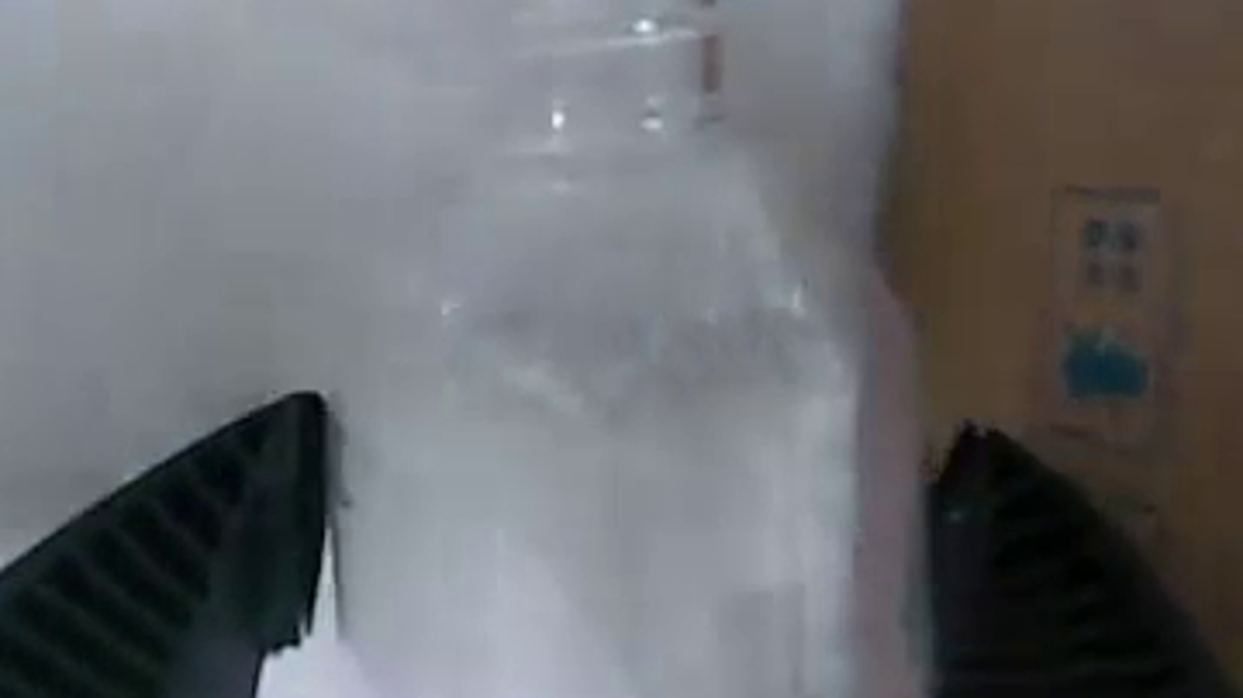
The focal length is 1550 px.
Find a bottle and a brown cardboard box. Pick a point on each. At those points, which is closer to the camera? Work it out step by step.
Bottle: at (599, 506), depth ~ 15.3 cm
Brown cardboard box: at (1196, 171), depth ~ 12.1 cm
Comparison: 12.1 < 15.3
Closer: brown cardboard box
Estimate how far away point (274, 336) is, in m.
0.148
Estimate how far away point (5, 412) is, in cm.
14.1
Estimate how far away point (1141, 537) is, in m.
0.124
